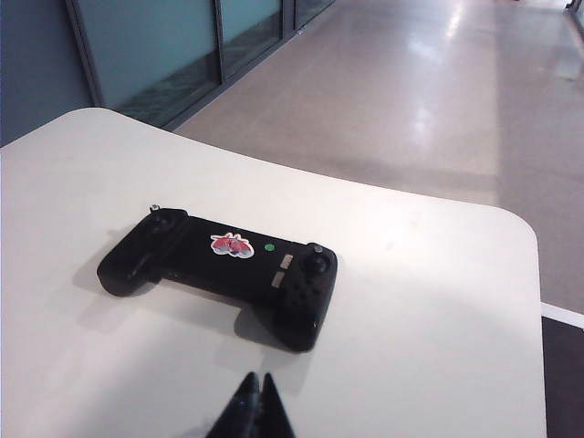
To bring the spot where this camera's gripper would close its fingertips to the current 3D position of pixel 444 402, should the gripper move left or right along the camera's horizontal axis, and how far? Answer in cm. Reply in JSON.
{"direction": "right", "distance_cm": 12.8}

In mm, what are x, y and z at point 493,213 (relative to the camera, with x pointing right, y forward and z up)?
(248, 527, 5)

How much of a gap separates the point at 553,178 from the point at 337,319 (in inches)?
73.43

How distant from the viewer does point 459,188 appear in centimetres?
178.7

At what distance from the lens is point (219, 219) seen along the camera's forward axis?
0.501 meters

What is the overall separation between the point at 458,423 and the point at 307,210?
28.2 cm

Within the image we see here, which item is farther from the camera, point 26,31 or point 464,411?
point 26,31

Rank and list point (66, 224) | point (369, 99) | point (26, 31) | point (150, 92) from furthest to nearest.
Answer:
point (369, 99), point (150, 92), point (26, 31), point (66, 224)

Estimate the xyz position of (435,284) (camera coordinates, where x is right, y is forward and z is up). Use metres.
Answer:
(0.145, 0.435, -0.070)

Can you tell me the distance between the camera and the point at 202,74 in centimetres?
226.5

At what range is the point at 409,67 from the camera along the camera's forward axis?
9.454ft

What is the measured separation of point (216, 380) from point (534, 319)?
304 millimetres

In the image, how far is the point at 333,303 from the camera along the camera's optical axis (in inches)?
16.17

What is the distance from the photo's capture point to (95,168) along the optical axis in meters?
0.571

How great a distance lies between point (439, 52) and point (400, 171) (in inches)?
67.79

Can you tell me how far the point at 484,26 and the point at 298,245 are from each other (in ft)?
13.240

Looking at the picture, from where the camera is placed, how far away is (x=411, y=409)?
0.333 meters

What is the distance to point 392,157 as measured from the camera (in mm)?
1973

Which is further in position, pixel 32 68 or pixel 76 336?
pixel 32 68

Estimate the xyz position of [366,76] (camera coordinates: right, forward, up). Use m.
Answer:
(0.455, 2.741, 0.932)

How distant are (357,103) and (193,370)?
225.2cm

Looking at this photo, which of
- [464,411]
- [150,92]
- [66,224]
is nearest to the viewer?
[464,411]

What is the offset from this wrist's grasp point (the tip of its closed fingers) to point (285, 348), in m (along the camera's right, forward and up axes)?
(-0.002, 0.275, -0.079)

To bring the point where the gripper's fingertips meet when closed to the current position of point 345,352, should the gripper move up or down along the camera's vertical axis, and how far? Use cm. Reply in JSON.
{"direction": "down", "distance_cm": 8.3}

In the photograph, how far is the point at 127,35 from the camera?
1669mm

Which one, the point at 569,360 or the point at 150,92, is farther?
the point at 150,92

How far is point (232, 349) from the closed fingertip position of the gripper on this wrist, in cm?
28.7
